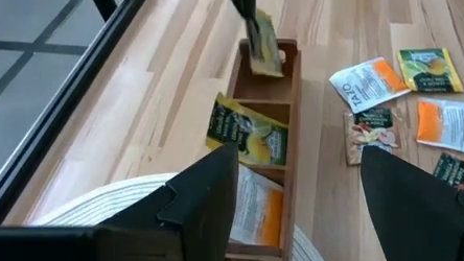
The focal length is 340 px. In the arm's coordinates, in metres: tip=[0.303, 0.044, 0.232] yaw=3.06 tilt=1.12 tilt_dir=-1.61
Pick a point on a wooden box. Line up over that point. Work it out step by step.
Wooden box: at (294, 134)
Spot straight below the gripper: below the picture
Offset right in the picture ≈ -0.009 m
Offset up in the picture ≈ 0.154 m
Picture right, in the arm's axes = (cos(yaw), sin(yaw)) = (cos(3.06), sin(3.06)) = (-0.997, 0.082)
Picture up, in the arm's axes = (-sin(yaw), cos(yaw)) = (-0.082, -0.997)
Move = offset right × picture right + offset up × picture up = -0.009 × (-0.997, 0.082) + 0.154 × (-0.082, -0.997) = (-0.004, -0.154) m
New position = tip + move = (0.303, 0.044) + (-0.004, -0.154) = (0.299, -0.110) m
Length of the move = √((-0.004)² + (-0.154)²) = 0.154 m
Lined up to begin with (within 0.02 m)? 0.154 ≥ 0.02, so no
